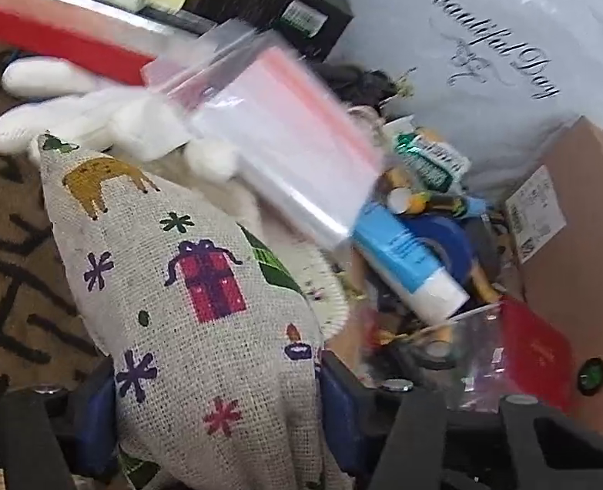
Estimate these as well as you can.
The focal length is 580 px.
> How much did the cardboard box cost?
Can't tell from the photo.
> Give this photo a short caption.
Gripper holding a festive cloth pouch over clutter
> How far off is the cloth drawstring pouch near 199,305 from whoever took this picture?
The cloth drawstring pouch near 199,305 sits about 138 mm away.
> How far away from the viewer does the spot near 484,12 sit?
About 420 mm from the camera.
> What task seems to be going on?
A gripper seems to be picking up or moving a printed cloth pouch among cluttered items.
> how far apart the spot near 484,12 and the cloth drawstring pouch near 199,305
Somewhere around 388 mm.
